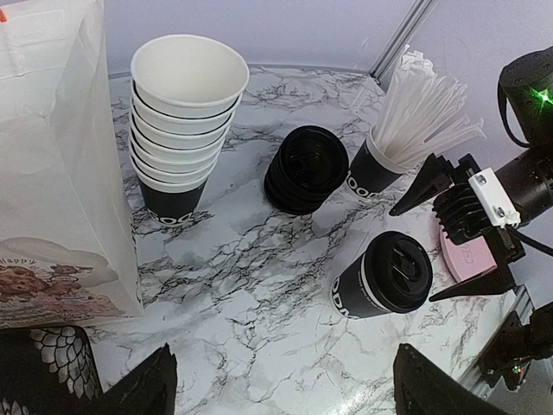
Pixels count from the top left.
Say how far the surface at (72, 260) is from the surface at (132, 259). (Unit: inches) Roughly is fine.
5 inches or so.
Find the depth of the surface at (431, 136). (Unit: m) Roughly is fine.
It's about 0.38 meters away.
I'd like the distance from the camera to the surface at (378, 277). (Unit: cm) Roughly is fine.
26 centimeters or so.
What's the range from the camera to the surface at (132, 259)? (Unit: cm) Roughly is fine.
25 centimeters, roughly.
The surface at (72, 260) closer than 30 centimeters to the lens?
yes
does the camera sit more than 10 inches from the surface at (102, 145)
no
